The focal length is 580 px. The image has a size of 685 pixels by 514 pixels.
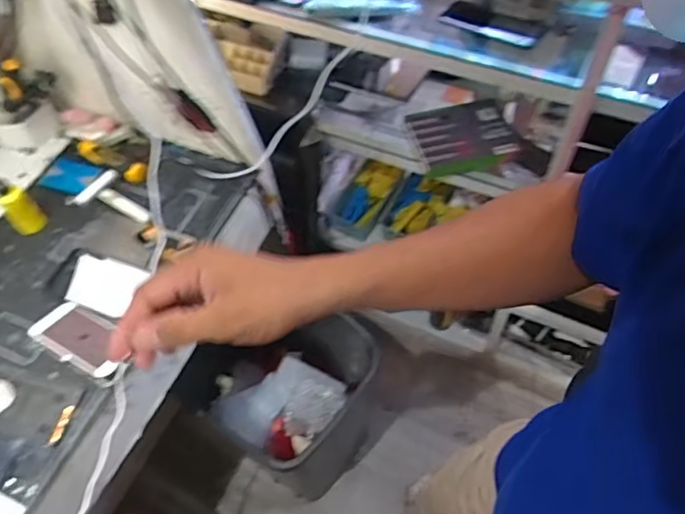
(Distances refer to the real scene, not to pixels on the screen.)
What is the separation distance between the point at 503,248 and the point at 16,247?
2.412ft

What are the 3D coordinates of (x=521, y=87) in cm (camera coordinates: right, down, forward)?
(27.0, -25.6, 87.9)

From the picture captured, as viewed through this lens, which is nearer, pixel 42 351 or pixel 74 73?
pixel 42 351

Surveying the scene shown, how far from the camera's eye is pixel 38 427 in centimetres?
73.2

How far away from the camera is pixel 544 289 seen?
1.561 ft

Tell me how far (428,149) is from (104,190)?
0.580 meters

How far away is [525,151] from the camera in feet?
3.575

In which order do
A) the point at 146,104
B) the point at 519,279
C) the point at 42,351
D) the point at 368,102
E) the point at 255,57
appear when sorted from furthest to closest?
the point at 368,102
the point at 255,57
the point at 146,104
the point at 42,351
the point at 519,279

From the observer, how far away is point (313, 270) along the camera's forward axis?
0.415m

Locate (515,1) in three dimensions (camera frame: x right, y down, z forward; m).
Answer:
(0.281, -0.417, 0.949)

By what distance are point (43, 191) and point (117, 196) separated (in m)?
0.133

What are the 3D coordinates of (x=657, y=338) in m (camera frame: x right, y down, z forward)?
(0.159, 0.041, 0.294)

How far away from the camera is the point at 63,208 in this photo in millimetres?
890

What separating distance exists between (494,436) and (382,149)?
0.626 metres

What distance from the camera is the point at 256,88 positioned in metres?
1.251

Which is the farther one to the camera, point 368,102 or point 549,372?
point 368,102

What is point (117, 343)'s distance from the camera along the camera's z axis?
38.8 centimetres

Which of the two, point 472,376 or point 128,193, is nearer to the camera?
point 128,193

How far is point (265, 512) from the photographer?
1.381m

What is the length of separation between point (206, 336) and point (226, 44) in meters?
1.043

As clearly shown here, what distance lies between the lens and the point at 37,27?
32.79 inches

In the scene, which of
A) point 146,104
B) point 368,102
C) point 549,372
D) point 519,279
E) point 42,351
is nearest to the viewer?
point 519,279

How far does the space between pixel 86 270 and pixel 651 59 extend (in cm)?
92.0
